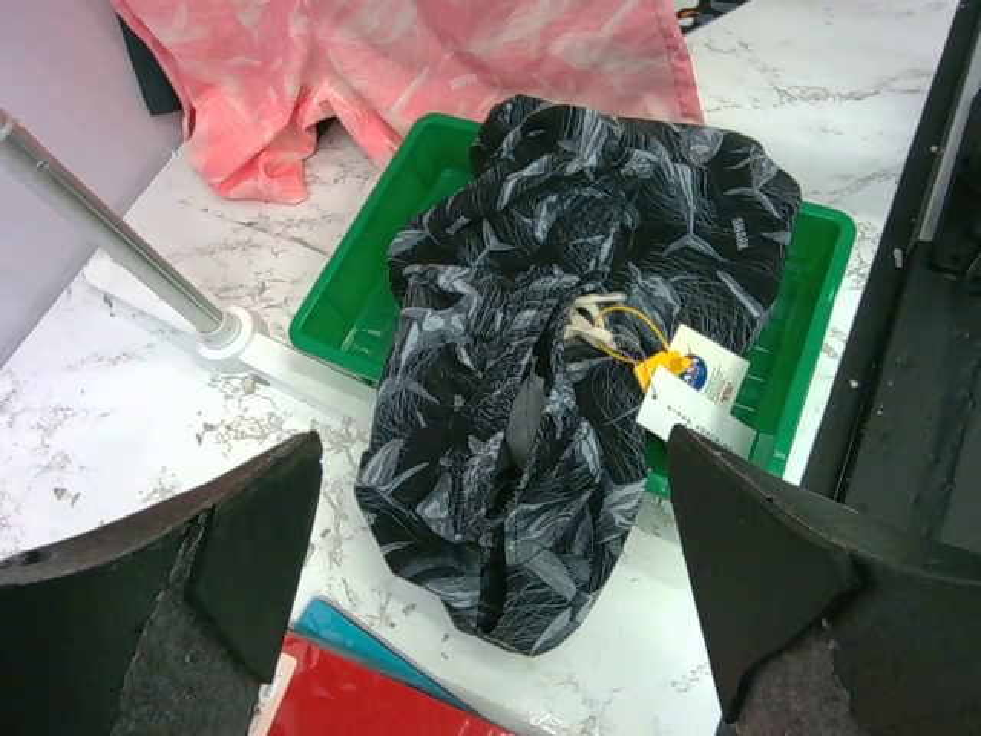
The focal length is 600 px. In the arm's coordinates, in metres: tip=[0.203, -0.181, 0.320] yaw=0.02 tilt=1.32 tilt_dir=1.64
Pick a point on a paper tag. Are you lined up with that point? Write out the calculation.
Paper tag: pixel (716, 371)
Spot straight below the gripper: (576, 566)
Error right in the picture: about 0.105 m
Error up in the picture: about 0.136 m
Picture right, in the arm's axes = (cos(yaw), sin(yaw)) = (cos(0.02), sin(0.02)) = (1.000, 0.020)
Picture up, in the arm's axes = (-sin(yaw), cos(yaw)) = (-0.020, 1.000)
Move = error right * picture right + error up * picture up = 0.105 * (1.000, 0.020) + 0.136 * (-0.020, 1.000) = (0.102, 0.138) m
New position = tip + move = (0.203, -0.181) + (0.102, 0.138) = (0.305, -0.043) m
Distance to move = sqrt(0.102^2 + 0.138^2) = 0.172 m
Lined up (within 0.02 m)? 0.172 >= 0.02, so no
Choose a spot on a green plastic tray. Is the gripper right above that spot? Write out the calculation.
Green plastic tray: pixel (345, 321)
Spot straight below the gripper: (576, 566)
Error right in the picture: about -0.192 m
Error up in the picture: about 0.214 m
Picture right, in the arm's axes = (cos(yaw), sin(yaw)) = (cos(0.02), sin(0.02)) = (1.000, 0.020)
Picture up, in the arm's axes = (-sin(yaw), cos(yaw)) = (-0.020, 1.000)
Move = error right * picture right + error up * picture up = -0.192 * (1.000, 0.020) + 0.214 * (-0.020, 1.000) = (-0.196, 0.210) m
New position = tip + move = (0.203, -0.181) + (-0.196, 0.210) = (0.007, 0.029) m
Distance to move = sqrt((-0.196)^2 + 0.210^2) = 0.287 m
Lined up (within 0.02 m)? 0.287 >= 0.02, so no
